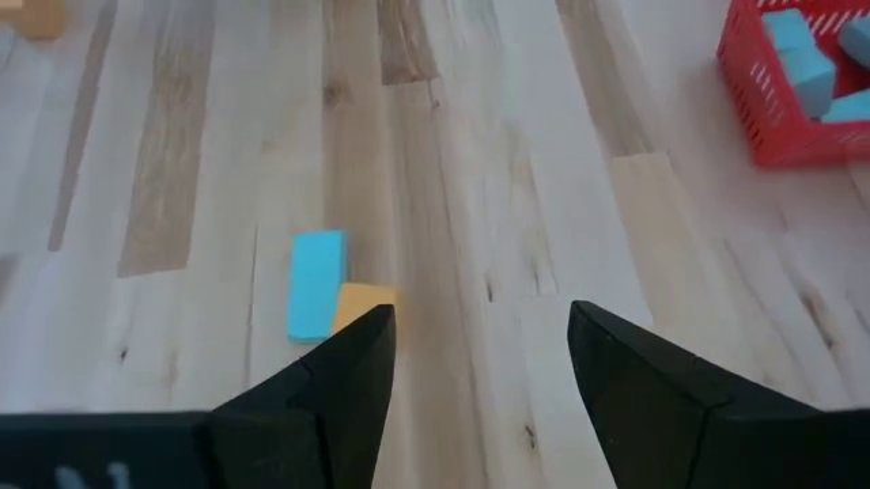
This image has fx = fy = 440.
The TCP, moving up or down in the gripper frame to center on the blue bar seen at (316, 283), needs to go 1.8 inches down.
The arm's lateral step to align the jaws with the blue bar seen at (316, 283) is 3.1 inches left.
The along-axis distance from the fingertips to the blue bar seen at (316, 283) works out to 4.7 inches.
